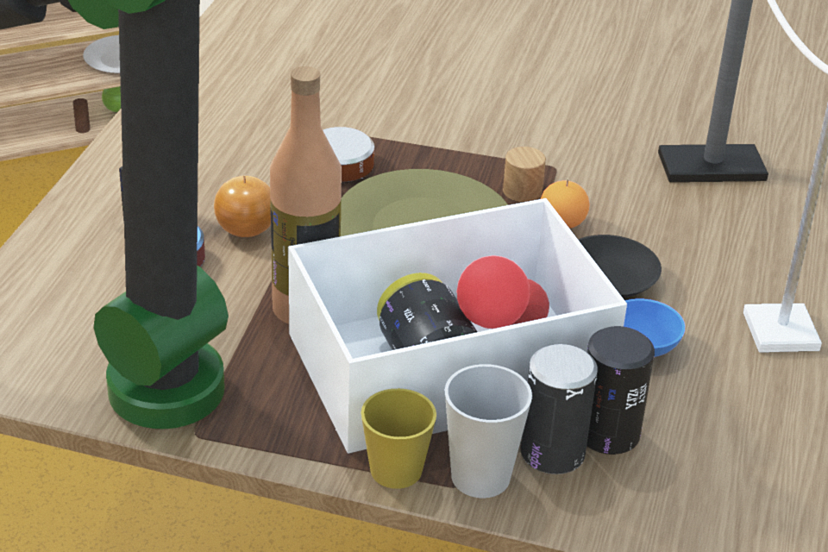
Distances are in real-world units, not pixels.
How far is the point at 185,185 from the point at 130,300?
157 millimetres

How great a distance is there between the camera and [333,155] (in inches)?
65.22

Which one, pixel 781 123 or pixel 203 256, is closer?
pixel 203 256

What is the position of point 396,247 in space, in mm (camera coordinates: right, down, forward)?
(-19, -32, 1717)

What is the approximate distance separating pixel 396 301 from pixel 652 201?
462mm

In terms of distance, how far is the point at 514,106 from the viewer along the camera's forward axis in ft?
7.06

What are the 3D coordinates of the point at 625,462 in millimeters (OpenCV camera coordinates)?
(215, 190, 1602)

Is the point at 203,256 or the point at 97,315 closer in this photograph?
the point at 97,315

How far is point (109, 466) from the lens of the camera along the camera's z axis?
2.83m

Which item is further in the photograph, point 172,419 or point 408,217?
point 408,217

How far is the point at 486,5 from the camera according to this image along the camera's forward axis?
2.38 meters

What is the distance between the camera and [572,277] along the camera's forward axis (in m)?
1.72

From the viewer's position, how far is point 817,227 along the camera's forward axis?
1.95m

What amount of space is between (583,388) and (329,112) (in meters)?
0.74

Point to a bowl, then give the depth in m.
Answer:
(624, 262), 1.866 m

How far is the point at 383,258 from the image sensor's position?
1720mm

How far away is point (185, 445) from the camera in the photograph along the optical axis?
1.60 meters

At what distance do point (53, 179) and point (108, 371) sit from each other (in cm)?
200.6
